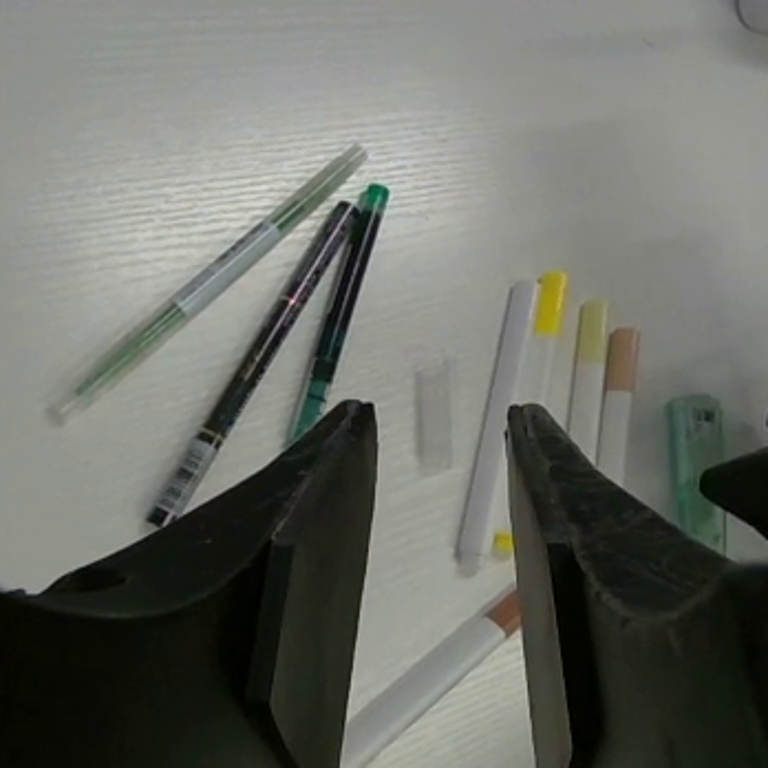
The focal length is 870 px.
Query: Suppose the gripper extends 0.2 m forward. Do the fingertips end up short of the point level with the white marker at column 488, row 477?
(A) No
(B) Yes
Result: A
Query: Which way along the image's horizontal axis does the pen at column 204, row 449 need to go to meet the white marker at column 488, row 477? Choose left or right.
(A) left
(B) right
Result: B
